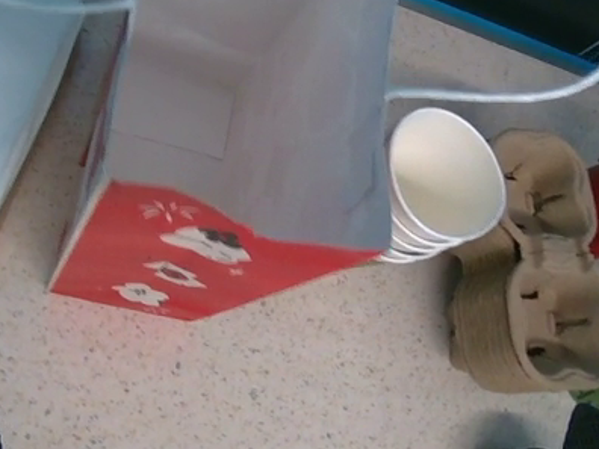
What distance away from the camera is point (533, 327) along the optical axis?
1.653 ft

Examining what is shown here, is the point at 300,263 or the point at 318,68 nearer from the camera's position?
the point at 300,263

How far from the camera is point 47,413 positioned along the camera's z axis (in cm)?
39.1

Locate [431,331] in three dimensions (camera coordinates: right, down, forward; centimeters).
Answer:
(12.1, 9.8, 54.7)

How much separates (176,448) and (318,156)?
0.806ft

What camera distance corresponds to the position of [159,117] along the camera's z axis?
48.3 centimetres

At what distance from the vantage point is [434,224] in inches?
15.18

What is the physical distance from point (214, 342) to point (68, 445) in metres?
0.124

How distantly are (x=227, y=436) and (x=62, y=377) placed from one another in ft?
0.421

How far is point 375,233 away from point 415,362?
0.327 metres

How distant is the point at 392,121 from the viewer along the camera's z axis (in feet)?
1.948

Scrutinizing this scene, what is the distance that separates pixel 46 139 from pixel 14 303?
4.94 inches

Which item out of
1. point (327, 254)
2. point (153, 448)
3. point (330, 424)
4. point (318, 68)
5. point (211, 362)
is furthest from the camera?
point (330, 424)

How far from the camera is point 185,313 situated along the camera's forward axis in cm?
41.5

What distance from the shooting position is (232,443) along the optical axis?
0.441 metres

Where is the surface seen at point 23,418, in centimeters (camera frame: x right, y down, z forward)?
(-18.4, 12.9, 38.3)

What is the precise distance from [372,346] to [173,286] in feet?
0.755

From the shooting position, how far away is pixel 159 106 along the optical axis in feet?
1.594

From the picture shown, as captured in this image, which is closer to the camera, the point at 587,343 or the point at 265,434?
the point at 265,434

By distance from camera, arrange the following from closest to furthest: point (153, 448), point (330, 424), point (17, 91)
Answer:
point (17, 91) < point (153, 448) < point (330, 424)

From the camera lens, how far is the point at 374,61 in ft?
0.893

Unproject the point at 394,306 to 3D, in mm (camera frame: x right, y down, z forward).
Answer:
(85, 74, 536)

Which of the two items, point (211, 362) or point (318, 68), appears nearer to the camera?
point (318, 68)
